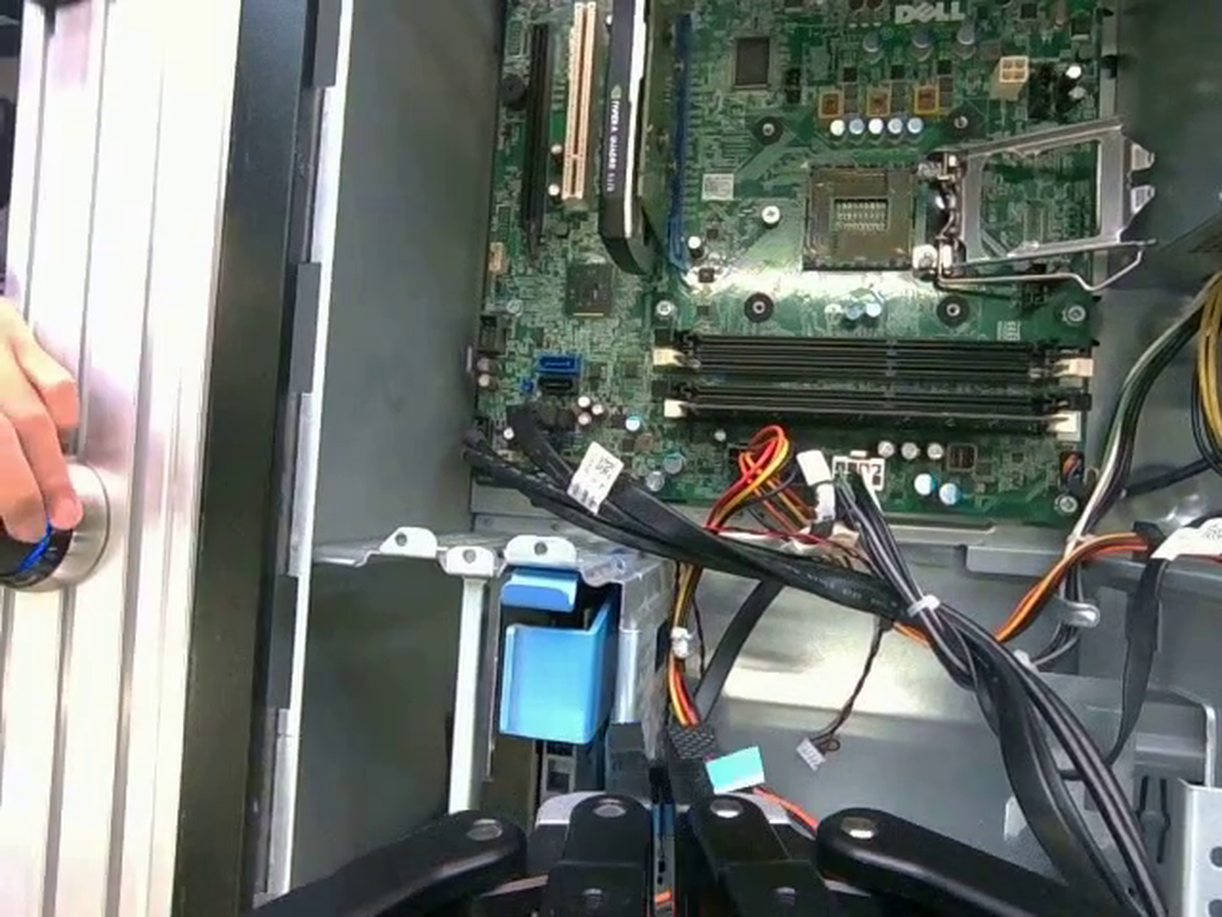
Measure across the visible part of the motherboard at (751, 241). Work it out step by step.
Actual size: about 24.2 cm
Endpoints: (491, 223), (1102, 266)
Apparent size = sqrt((1102 - 491)^2 + (266 - 223)^2) = 613 px
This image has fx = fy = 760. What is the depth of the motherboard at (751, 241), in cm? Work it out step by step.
Distance from the camera = focal length * actual size / apparent size = 760 * 24.2 / 613 = 30.0 cm
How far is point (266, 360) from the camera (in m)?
0.18
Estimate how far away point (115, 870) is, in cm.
38.6
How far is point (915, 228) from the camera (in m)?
0.30
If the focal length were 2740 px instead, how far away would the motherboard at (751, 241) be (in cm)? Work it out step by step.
Distance from the camera = focal length * actual size / apparent size = 2740 * 24.2 / 613 = 108.2 cm
